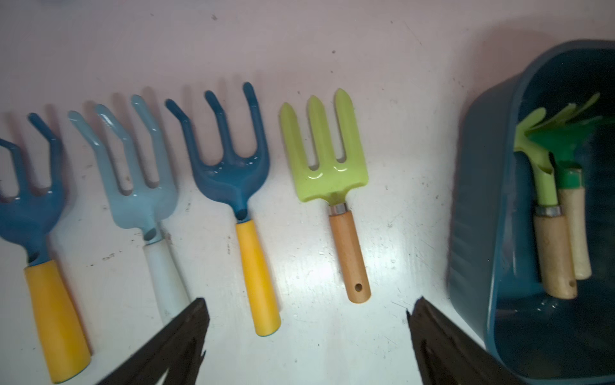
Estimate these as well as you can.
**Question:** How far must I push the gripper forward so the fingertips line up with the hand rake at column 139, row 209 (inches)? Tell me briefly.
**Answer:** About 4.1 inches.

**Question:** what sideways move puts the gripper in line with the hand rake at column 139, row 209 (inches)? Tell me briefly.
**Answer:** 6.0 inches to the left, approximately.

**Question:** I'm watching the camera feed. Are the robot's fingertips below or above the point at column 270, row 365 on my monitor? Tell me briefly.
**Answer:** The robot's fingertips appear above the point at column 270, row 365 in the photo.

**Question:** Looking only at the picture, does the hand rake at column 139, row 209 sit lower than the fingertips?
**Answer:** No.

